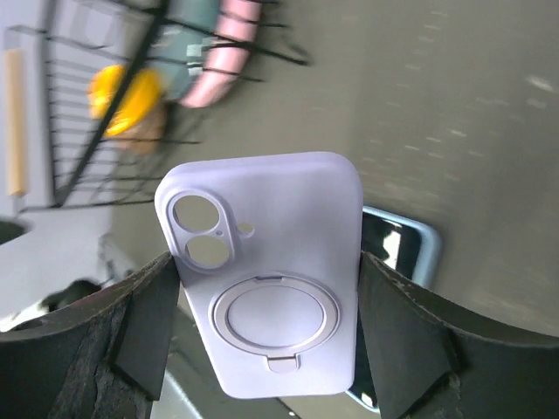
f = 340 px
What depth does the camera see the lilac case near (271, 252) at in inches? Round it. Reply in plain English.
The camera's distance to the lilac case near (271, 252) comes out to 5 inches.
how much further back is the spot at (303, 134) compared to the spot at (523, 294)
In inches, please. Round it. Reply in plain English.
From the camera, the spot at (303, 134) is more distant than the spot at (523, 294) by 5 inches.
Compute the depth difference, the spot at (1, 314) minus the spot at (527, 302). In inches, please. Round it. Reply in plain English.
The difference in camera distance, the spot at (1, 314) minus the spot at (527, 302), is 21 inches.
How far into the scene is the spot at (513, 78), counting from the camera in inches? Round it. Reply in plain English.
The spot at (513, 78) has a depth from the camera of 8 inches.
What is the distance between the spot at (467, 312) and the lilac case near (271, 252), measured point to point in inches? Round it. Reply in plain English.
From the spot at (467, 312) to the lilac case near (271, 252) it is 3 inches.
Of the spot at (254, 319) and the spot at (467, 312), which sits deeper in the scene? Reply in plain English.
In this photo, of the spot at (254, 319) and the spot at (467, 312), the more distant one is the spot at (254, 319).
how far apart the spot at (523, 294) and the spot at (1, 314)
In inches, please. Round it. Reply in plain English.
The actual distance between the spot at (523, 294) and the spot at (1, 314) is close to 37 inches.
